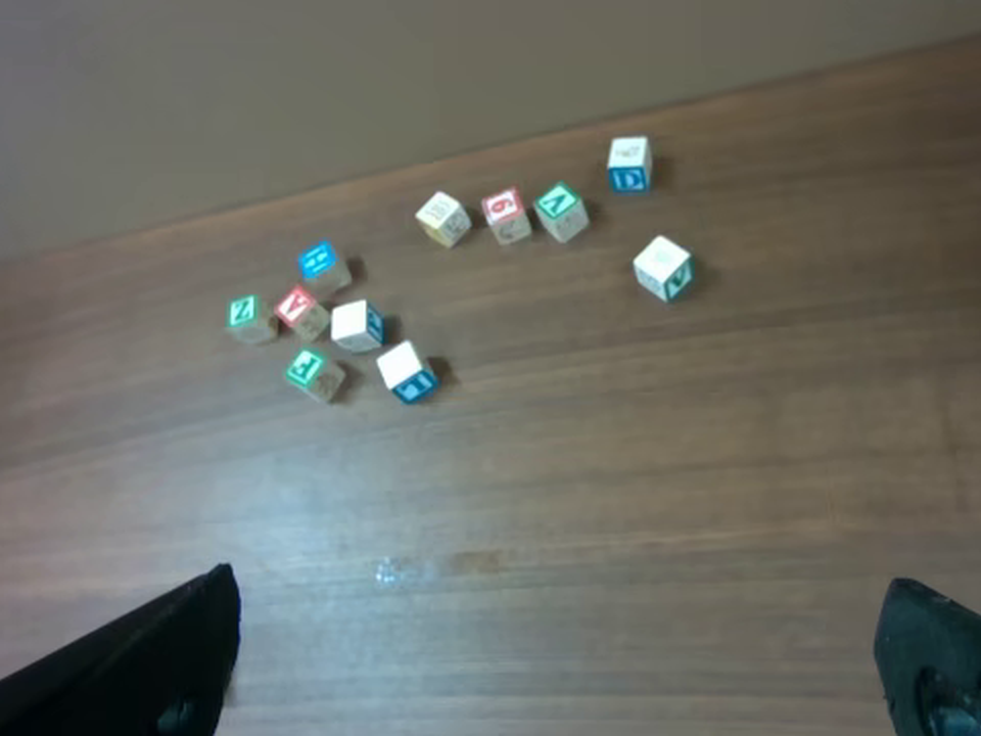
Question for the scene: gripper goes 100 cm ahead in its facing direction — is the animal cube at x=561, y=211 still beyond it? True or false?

false

